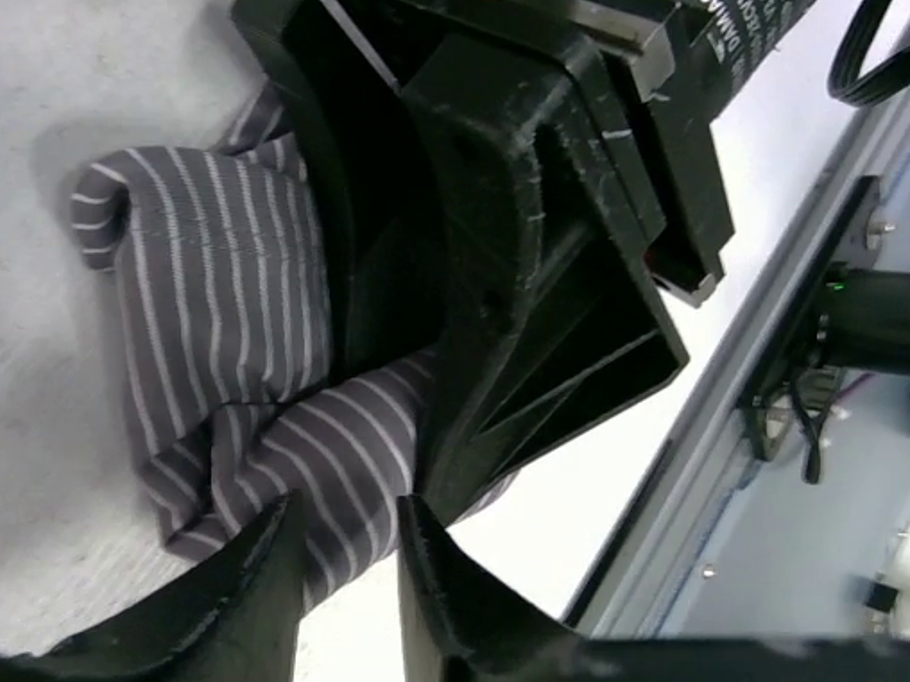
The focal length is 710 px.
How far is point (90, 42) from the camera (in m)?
0.143
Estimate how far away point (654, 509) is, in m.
0.372
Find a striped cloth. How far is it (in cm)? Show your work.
Pixel: (206, 237)
Endpoints: (177, 148), (351, 578)
Apparent size = √((351 - 177)² + (578 - 148)²) = 464 px
Actual size ≈ 10.2 cm
Depth = focal length × actual size / apparent size = 710 × 10.2 / 464 = 15.6 cm
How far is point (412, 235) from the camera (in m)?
0.173
